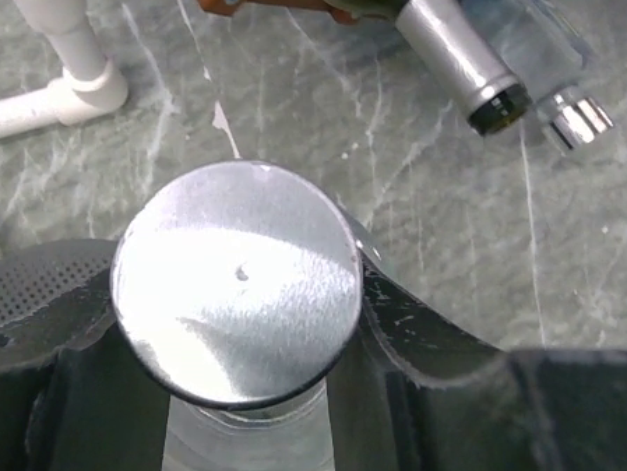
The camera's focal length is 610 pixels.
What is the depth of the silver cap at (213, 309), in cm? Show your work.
Physical size ≈ 3.2 cm
Opposite edges: (151, 372), (326, 197)
Apparent size = √((326 - 151)² + (372 - 197)²) = 247 px
Depth = focal length × physical size / apparent size = 610 × 3.2 / 247 = 7.9 cm
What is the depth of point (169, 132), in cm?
42.8
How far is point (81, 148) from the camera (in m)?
0.42
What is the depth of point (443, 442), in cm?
5.1
